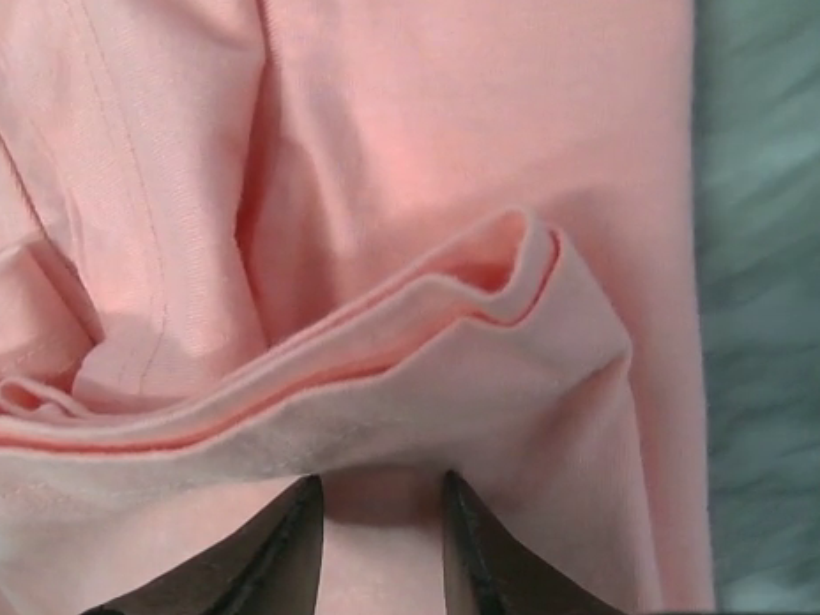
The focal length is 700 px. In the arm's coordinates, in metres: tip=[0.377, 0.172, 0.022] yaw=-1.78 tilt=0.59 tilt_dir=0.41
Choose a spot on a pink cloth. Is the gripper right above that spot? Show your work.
Pink cloth: pixel (181, 250)
Going straight down, the gripper lands at: (380, 495)
Offset right in the picture ~ -0.038 m
Offset up in the picture ~ 0.051 m
Picture right, in the arm's axes = (cos(yaw), sin(yaw)) = (cos(-1.78), sin(-1.78)) = (-0.208, -0.978)
Picture up, in the arm's axes = (-sin(yaw), cos(yaw)) = (0.978, -0.208)
Move = offset right * picture right + offset up * picture up = -0.038 * (-0.208, -0.978) + 0.051 * (0.978, -0.208) = (0.058, 0.027) m
Goal = tip + move = (0.377, 0.172) + (0.058, 0.027) = (0.435, 0.199) m
Length of the move = sqrt(0.058**2 + 0.027**2) = 0.064 m
Lined up (within 0.02 m)? 0.064 >= 0.02, so no
